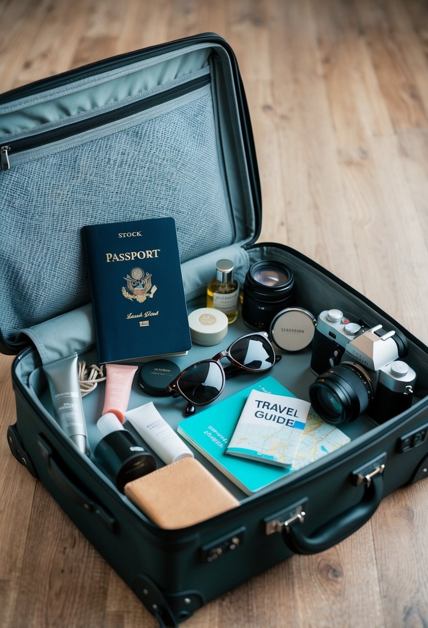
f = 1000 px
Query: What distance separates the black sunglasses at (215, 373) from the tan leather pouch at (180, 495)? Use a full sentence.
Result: Taking depth into account, the black sunglasses at (215, 373) and the tan leather pouch at (180, 495) are 8.1 in apart.
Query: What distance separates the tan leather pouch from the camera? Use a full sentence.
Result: The camera is separated from the tan leather pouch by 39.8 in.
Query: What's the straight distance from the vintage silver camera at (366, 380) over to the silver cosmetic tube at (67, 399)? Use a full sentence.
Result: The silver cosmetic tube at (67, 399) lies at a distance from the vintage silver camera at (366, 380) of about 13.2 in.
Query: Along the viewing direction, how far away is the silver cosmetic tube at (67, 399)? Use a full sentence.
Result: Measured from the camera, the silver cosmetic tube at (67, 399) is 44.1 in away.
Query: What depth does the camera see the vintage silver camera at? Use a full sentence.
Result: The vintage silver camera is at a depth of 44.0 in.
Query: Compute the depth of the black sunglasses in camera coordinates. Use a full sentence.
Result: From the viewpoint of this photo, the black sunglasses is 46.4 in away.
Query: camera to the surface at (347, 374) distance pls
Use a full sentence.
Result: The camera is separated from the surface at (347, 374) by 43.7 in.
